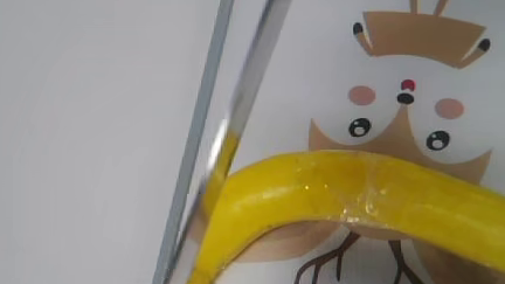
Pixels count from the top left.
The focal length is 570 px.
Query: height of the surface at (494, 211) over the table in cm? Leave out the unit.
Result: 3
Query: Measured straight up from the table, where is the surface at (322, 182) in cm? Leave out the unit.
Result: 3
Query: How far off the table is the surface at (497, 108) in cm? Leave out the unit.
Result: 0
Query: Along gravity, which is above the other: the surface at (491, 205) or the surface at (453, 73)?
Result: surface at (491, 205)
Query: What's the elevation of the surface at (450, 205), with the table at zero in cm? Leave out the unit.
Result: 3
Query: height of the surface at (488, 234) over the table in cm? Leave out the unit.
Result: 3
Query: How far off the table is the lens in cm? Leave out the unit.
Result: 30
